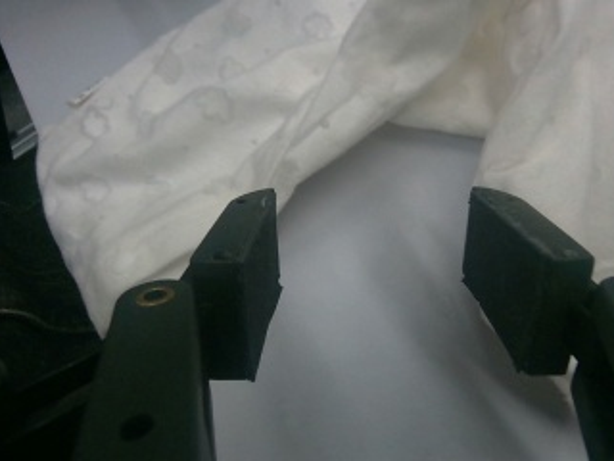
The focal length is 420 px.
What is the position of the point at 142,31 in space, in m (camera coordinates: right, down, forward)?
(-0.086, -0.105, 0.227)

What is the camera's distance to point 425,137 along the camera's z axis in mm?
156

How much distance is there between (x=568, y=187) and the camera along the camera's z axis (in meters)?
0.097

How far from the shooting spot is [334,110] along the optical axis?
0.130m

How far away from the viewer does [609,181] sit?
0.097m

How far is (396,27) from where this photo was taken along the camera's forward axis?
0.114 meters

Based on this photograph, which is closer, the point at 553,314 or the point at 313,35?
the point at 553,314

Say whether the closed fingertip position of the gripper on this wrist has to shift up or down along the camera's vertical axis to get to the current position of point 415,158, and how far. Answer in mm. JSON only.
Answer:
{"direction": "up", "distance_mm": 33}

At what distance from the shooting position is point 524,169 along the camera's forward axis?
0.098m

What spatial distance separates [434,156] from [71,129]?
6.60 inches

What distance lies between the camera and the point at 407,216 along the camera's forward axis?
0.144 metres

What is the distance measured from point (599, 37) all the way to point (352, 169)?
8.7 centimetres

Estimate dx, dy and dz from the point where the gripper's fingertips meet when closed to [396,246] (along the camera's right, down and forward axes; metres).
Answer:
(0.012, -0.001, 0.030)

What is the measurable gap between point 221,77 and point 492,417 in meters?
0.172

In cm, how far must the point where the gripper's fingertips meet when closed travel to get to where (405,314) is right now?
3.1

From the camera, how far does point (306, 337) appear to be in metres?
0.140

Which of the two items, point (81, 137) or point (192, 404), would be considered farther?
point (81, 137)

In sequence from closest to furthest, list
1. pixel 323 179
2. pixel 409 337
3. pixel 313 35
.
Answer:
pixel 409 337 < pixel 323 179 < pixel 313 35

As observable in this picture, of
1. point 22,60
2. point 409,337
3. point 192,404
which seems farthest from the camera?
point 22,60

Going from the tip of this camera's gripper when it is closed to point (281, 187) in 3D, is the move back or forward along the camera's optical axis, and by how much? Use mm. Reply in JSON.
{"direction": "forward", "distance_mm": 21}

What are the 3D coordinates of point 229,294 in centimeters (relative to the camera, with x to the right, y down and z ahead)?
(-1.4, 1.1, 7.6)

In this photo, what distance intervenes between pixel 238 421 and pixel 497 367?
0.083m

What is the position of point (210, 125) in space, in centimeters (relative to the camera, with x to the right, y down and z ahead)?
(-3.9, -4.3, 17.5)

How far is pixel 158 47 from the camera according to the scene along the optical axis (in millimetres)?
208

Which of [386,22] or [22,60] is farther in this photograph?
[22,60]

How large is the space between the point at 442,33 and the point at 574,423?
0.115m

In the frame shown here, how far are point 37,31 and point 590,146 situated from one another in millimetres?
290
